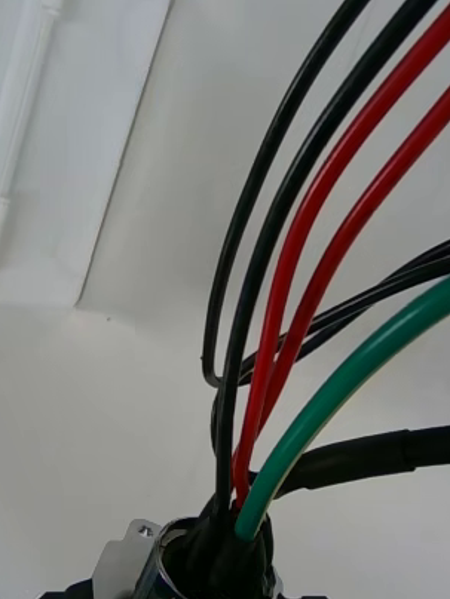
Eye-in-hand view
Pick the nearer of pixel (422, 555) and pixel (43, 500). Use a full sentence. Out of pixel (422, 555) and pixel (43, 500), closest to the camera is pixel (422, 555).
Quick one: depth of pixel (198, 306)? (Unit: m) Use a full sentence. From where the picture was taken, pixel (198, 306) is about 0.348 m away.
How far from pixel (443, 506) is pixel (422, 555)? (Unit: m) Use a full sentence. Between pixel (422, 555) and pixel (443, 506), the distance is 0.025 m.
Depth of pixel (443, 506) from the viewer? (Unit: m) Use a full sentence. The estimated depth of pixel (443, 506) from the camera is 0.255 m.
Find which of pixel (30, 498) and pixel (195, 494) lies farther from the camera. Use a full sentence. Between pixel (195, 494) and pixel (30, 498), the one that lies farther from the camera is pixel (30, 498).
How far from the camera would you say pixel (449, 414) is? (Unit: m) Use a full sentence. The camera sees pixel (449, 414) at a depth of 0.260 m.
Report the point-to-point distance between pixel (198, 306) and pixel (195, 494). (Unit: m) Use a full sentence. The straight-line distance between pixel (198, 306) and pixel (195, 494) is 0.111 m.
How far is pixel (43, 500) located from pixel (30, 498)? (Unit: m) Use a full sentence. A string stretched from pixel (43, 500) to pixel (30, 498) would measure 0.016 m.
